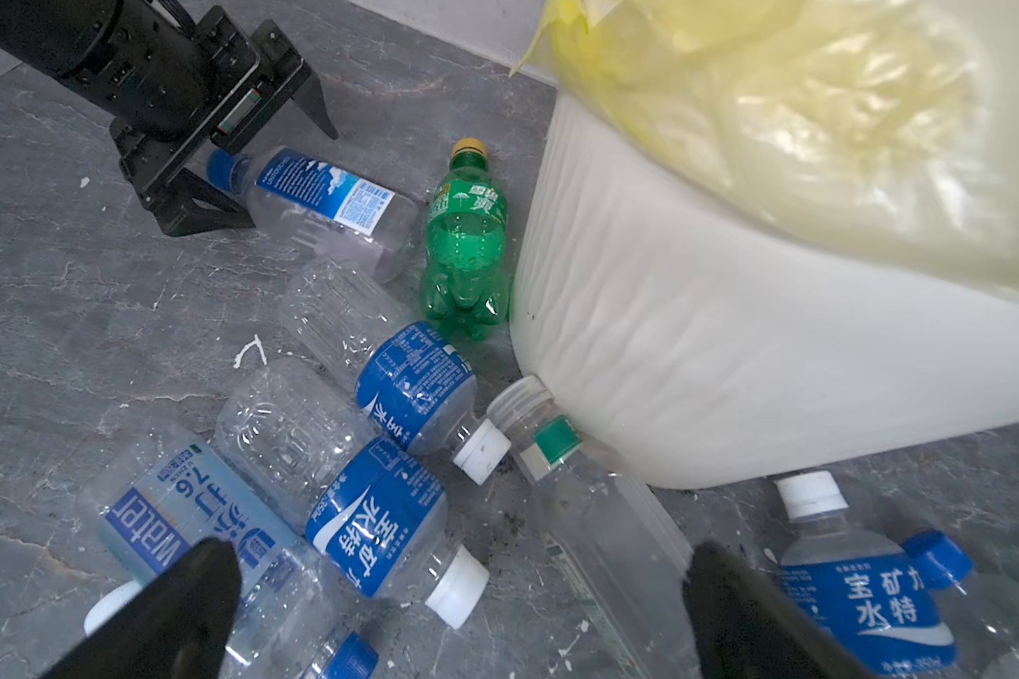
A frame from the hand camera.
<question>If the robot finishes with the blue cap at pixel [941, 561] and moves on to the green bottle at pixel [466, 287], is its sideways motion in the image to the left or right? Format: JSON</question>
<answer>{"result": "left"}</answer>
<question>With pixel x increasing to the right, is the blue cap at pixel [941, 561]'s x-coordinate minus the image centre's x positive or negative? Format: JSON</question>
<answer>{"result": "positive"}</answer>
<question>If the image is covered over from the bottom upward, is the blue cap at pixel [941, 561] hidden before the green bottle at pixel [466, 287]? Format: JSON</question>
<answer>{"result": "yes"}</answer>
